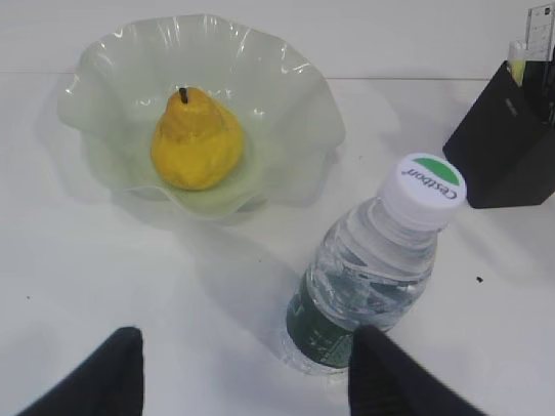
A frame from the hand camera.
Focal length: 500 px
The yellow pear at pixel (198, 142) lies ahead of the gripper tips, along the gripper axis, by 261 millimeters.
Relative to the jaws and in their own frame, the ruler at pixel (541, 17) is 227 millimeters right, 87 millimeters up and 322 millimeters forward.
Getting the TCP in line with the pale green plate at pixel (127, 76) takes 99 millimeters left and 43 millimeters up.
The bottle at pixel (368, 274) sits 139 millimeters from the gripper's fingertips.
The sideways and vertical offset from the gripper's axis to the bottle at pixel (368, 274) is 60 millimeters right and 32 millimeters down.
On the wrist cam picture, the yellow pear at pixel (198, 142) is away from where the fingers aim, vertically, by 4 millimeters up.
